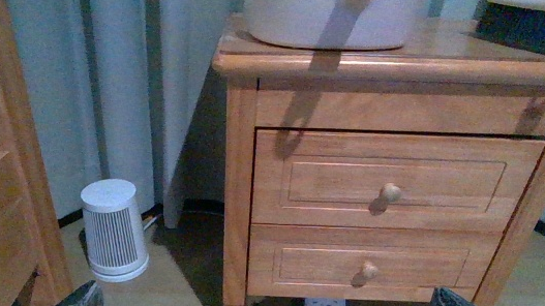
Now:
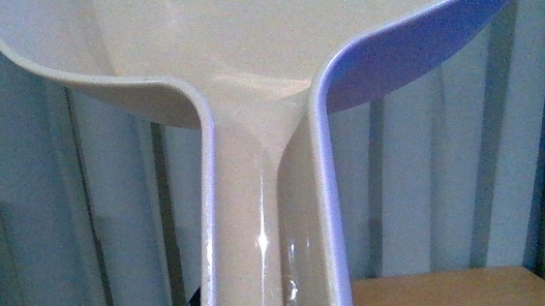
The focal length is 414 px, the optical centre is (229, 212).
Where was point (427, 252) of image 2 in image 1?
hidden
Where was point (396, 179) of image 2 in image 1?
out of view
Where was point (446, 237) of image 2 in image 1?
hidden
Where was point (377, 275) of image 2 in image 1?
hidden
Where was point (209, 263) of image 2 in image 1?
moved
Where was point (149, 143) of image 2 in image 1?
out of view
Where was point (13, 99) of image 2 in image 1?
out of view
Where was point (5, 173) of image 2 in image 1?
out of view
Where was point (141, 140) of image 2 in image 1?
out of view
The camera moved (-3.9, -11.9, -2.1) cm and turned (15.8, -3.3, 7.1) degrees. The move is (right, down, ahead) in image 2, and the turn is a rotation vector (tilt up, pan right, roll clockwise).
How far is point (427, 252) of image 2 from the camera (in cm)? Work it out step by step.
In image 1: hidden, so can't triangulate
Depth: about 73.1 cm
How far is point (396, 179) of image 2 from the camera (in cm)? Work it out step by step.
In image 1: out of view, so can't triangulate
Depth: about 69.2 cm
